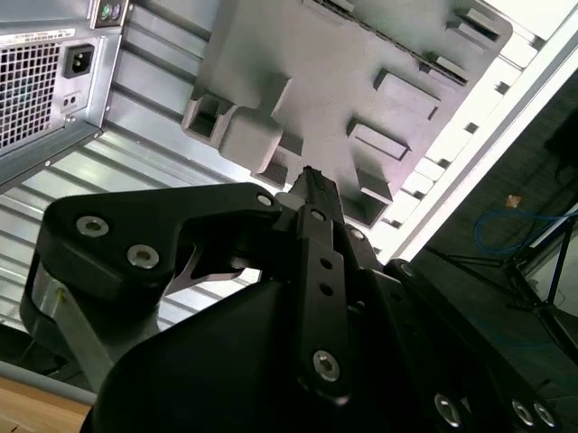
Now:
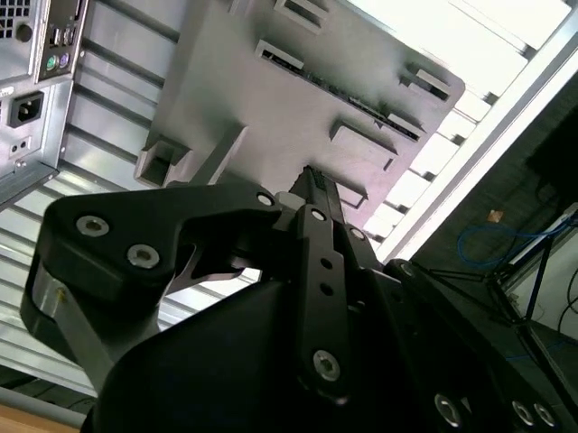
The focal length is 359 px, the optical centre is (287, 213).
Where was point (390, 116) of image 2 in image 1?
[439, 60]
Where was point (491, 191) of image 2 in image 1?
[509, 175]
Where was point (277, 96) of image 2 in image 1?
[323, 46]
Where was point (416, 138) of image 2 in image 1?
[464, 82]
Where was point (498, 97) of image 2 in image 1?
[545, 42]
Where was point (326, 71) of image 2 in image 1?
[373, 18]
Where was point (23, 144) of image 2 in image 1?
[72, 99]
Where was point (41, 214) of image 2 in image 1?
[82, 178]
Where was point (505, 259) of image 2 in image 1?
[523, 244]
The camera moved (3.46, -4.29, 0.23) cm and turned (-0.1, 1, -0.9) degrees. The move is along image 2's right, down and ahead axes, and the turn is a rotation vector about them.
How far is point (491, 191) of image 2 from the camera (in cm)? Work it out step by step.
Same point in image 1: (509, 175)
Lens distortion: small
Corrected for the turn = (509, 175) rotated by (0.1, -1, 0.9) degrees = (501, 178)
Disparity in y = 178 - 191 = -13 px
Pixels from centre = 178 - 213 = -35 px
Depth = (focal length * move down - pixels from centre * move ahead) / disparity = (359 * (-4.29) - (-35) * 0.23) / (-13) = (-1540.11 - (-8.05)) / (-13) = -1532.06 / (-13) = 117.9 cm
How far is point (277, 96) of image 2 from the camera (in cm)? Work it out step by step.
Same point in image 1: (323, 46)
Lens distortion: small
Corrected for the turn = (323, 46) rotated by (0.1, -1, 0.9) degrees = (319, 46)
Disparity in y = 46 - 96 = -50 px
Pixels from centre = 46 - 213 = -167 px
Depth = (focal length * move down - pixels from centre * move ahead) / disparity = (359 * (-4.29) - (-167) * 0.23) / (-50) = (-1540.11 - (-38.41)) / (-50) = -1501.7 / (-50) = 30.0 cm
